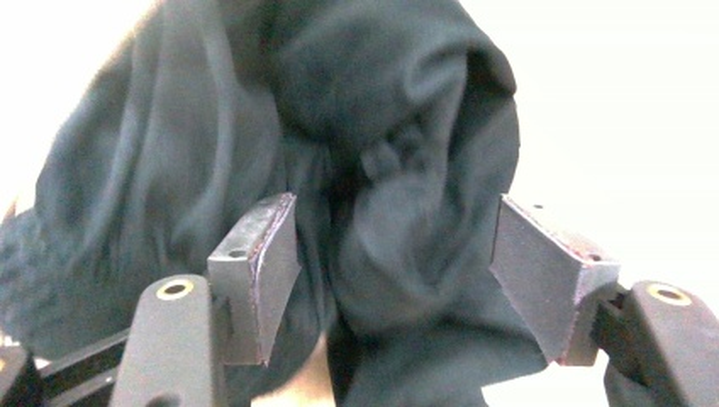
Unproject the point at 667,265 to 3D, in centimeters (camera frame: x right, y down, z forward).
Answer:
(15.5, 3.1, 18.4)

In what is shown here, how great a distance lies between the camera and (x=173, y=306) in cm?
6.2

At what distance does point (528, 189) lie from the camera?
0.672ft

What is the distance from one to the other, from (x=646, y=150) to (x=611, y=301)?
203mm

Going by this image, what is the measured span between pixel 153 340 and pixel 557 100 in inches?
10.17

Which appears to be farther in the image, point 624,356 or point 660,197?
point 660,197

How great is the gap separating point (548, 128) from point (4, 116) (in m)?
0.323

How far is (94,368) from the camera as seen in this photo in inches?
2.52

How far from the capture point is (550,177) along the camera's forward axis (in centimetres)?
21.0

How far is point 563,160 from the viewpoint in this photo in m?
0.216

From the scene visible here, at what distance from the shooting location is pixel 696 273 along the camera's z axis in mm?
183

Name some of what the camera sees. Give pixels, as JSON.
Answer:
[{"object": "dark cloth", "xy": [297, 128]}]

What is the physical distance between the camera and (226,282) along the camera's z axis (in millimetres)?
70

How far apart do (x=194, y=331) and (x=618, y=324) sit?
2.84 inches

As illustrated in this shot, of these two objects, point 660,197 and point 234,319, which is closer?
point 234,319

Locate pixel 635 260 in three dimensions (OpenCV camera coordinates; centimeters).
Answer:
(14.0, 2.9, 18.6)

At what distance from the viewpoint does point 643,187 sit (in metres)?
0.207
